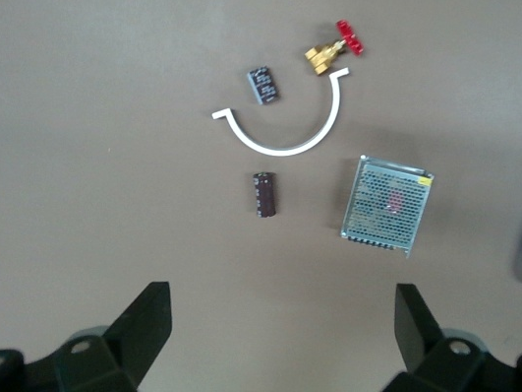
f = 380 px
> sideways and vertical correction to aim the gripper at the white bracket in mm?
Left: 40 mm / up: 41 mm.
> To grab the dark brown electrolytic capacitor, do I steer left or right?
Left.
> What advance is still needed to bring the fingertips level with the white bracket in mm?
381 mm.
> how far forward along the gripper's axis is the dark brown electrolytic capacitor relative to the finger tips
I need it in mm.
387 mm.
